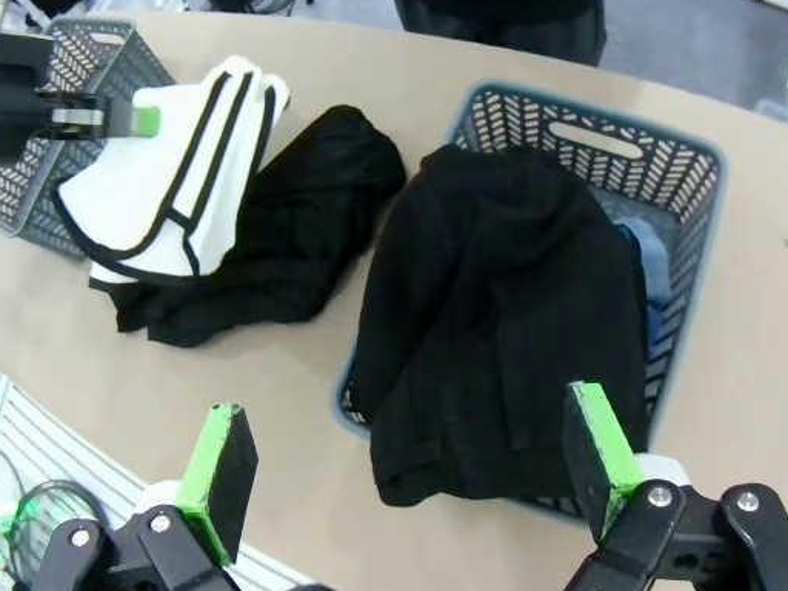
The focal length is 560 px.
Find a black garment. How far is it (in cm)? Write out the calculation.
Location: (507, 290)
Endpoints: (358, 327), (644, 323)
Size in pixels = √((644 − 358)² + (327 − 323)²) = 286 px
Actual size ≈ 19.4 cm
Distance from the camera = focal length × actual size ÷ size in pixels = 560 × 19.4 ÷ 286 = 38.0 cm
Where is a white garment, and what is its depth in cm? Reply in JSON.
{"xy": [151, 211], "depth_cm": 40.1}
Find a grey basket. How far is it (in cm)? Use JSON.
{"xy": [131, 66], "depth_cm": 59.1}
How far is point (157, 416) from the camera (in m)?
0.55
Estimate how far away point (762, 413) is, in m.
0.44
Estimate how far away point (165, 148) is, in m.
0.41
